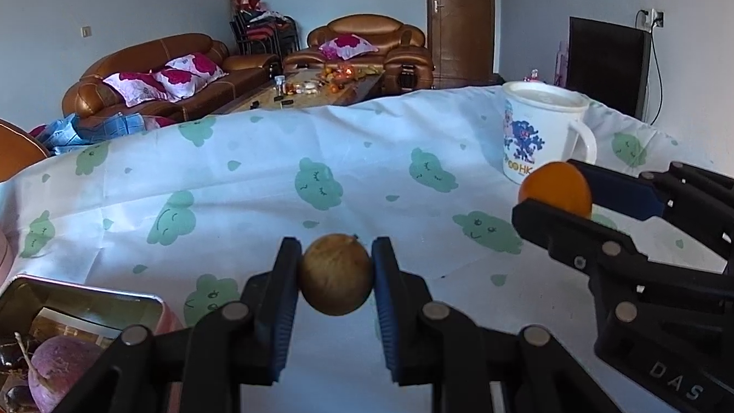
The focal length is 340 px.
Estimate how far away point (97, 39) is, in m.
2.147
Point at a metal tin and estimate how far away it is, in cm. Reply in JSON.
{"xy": [88, 293], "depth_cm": 15.0}
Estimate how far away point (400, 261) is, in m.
0.231
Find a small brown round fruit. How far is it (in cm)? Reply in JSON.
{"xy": [336, 275], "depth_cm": 9.9}
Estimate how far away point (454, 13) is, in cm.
370.6
